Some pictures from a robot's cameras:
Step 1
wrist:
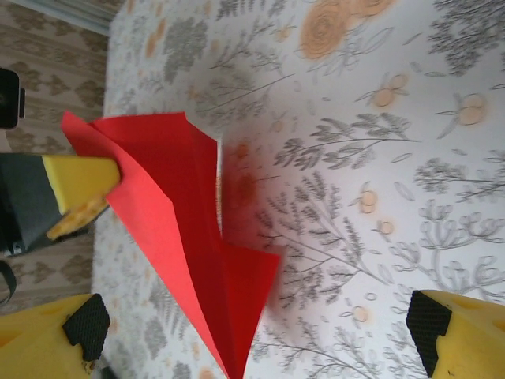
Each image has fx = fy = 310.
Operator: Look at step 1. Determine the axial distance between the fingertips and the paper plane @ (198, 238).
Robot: 9.0 centimeters.
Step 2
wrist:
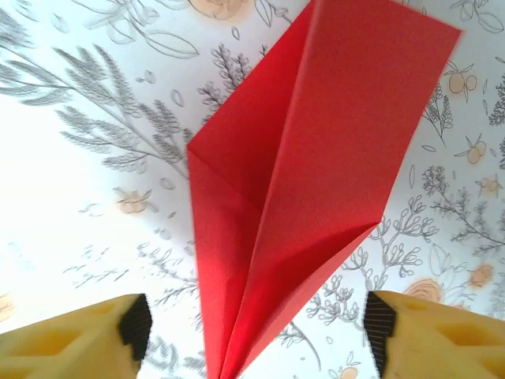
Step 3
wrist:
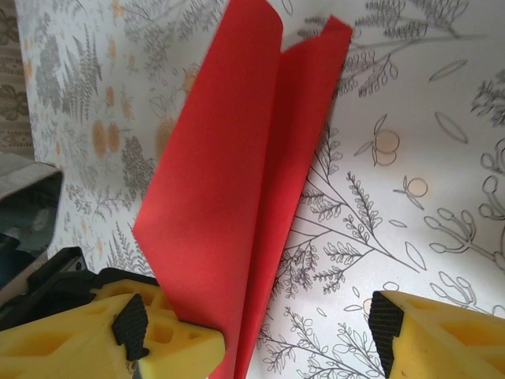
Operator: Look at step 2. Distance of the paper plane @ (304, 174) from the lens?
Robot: 13.6 centimeters.
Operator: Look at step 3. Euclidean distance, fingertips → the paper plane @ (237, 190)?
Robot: 4.4 centimeters.
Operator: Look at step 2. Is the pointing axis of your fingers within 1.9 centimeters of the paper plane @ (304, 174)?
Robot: No.
